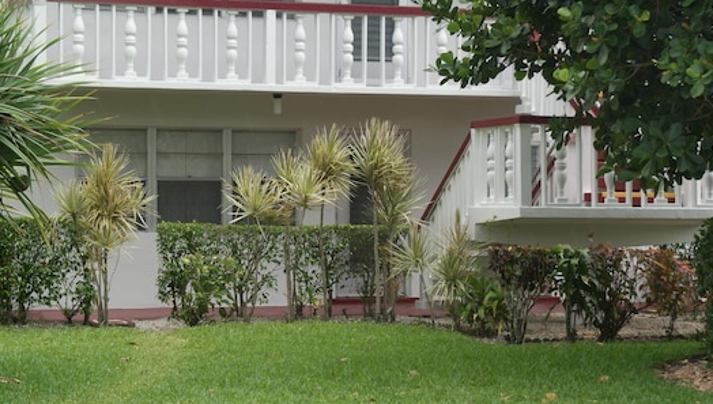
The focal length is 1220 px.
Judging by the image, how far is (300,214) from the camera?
16.0m

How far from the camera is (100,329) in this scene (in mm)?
13658

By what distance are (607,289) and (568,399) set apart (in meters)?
3.79

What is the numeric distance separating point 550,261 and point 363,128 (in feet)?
14.1

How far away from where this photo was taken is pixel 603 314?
13.3 m

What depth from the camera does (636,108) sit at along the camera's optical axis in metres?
9.56

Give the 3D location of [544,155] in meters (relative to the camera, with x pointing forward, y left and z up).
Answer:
(12.54, -1.94, 0.48)

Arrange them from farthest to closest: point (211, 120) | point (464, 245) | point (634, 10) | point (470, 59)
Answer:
1. point (211, 120)
2. point (464, 245)
3. point (470, 59)
4. point (634, 10)

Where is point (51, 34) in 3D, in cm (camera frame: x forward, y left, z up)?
(1478, 371, 203)

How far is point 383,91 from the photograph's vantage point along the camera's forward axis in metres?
15.1

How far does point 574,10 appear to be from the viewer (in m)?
9.04

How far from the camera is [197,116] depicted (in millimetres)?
16046

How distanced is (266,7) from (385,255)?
338 centimetres

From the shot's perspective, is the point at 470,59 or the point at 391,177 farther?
the point at 391,177

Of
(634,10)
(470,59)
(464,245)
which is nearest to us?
(634,10)

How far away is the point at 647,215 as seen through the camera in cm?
1280

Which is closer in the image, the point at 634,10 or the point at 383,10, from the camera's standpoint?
the point at 634,10

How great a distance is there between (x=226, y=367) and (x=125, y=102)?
6.00m

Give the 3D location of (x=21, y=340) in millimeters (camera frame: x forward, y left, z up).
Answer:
(12532, 3444, -1425)

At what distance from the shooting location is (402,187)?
14171 millimetres

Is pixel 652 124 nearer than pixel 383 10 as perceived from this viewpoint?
Yes

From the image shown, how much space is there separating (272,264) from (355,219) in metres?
1.74

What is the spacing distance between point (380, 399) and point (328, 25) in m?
6.92
